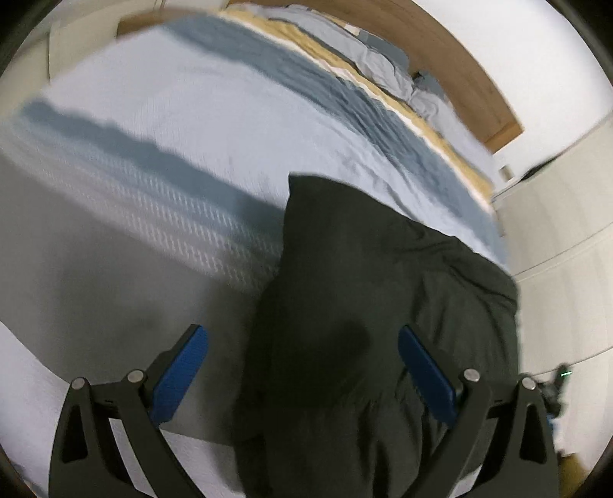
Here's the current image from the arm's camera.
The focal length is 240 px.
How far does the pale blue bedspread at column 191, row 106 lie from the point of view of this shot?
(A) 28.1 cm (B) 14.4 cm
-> (A)
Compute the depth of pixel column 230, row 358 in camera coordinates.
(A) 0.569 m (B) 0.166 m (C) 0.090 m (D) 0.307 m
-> (B)
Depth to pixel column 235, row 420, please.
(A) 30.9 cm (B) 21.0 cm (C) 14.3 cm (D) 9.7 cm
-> (C)
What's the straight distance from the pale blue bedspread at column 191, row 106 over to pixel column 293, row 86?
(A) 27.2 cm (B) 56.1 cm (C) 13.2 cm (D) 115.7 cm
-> (A)
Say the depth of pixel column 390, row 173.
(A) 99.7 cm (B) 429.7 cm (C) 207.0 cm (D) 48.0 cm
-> (D)
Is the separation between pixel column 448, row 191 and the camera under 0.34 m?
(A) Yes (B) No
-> (B)
